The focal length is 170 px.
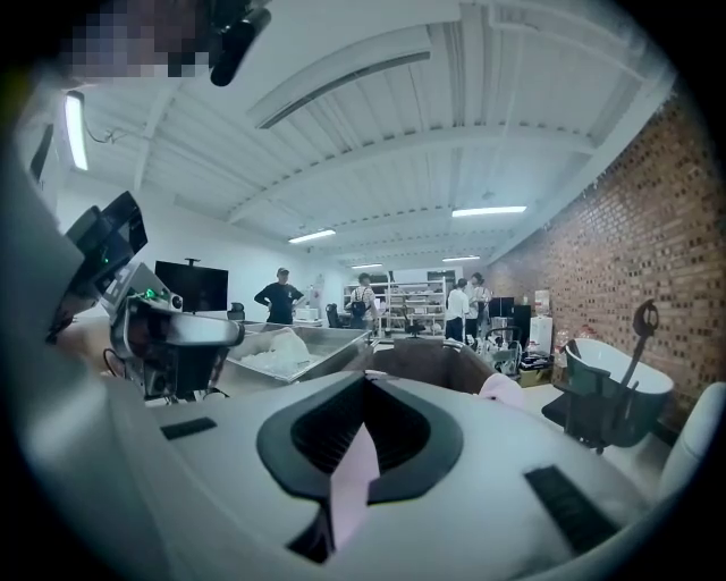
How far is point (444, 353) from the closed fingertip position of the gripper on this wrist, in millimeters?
508

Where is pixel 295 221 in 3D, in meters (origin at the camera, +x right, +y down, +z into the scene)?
(-1.488, -1.417, 3.415)

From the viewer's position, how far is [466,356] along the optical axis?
1.254 feet

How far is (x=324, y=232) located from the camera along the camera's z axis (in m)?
3.164

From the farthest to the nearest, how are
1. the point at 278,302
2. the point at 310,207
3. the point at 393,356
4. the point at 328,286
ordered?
the point at 328,286 → the point at 310,207 → the point at 278,302 → the point at 393,356

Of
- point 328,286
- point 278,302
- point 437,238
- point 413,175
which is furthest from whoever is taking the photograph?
point 328,286

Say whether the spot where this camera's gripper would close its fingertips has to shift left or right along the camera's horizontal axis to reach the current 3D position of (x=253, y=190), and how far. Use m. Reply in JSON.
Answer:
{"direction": "left", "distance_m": 1.738}

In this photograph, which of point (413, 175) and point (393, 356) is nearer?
point (393, 356)

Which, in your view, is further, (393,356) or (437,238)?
(437,238)

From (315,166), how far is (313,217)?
1.575 meters

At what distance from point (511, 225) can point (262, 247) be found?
5.914 meters

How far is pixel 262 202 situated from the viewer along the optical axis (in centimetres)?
229.5

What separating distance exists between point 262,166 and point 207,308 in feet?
7.816

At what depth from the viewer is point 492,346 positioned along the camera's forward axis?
1.893 m

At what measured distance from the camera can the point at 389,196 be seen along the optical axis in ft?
8.692

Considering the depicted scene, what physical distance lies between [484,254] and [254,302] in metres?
6.504

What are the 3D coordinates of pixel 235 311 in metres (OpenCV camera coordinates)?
(-2.426, 0.467, 2.740)

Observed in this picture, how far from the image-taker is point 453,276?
4633 millimetres

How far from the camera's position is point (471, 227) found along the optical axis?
11.516 feet

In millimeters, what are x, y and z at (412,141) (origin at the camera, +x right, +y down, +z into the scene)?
(490, -1471, 1366)

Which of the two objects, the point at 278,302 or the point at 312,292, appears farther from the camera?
the point at 312,292

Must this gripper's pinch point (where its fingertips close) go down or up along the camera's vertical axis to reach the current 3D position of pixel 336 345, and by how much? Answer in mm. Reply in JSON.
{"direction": "down", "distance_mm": 187}

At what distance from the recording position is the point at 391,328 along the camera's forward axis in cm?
515.6

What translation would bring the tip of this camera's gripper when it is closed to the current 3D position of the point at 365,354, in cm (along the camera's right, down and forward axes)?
(1.2, 12.9, 32.9)

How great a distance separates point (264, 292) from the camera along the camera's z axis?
242.8 centimetres

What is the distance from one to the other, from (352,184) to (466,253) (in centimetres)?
418.5

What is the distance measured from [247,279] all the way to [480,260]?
21.028ft
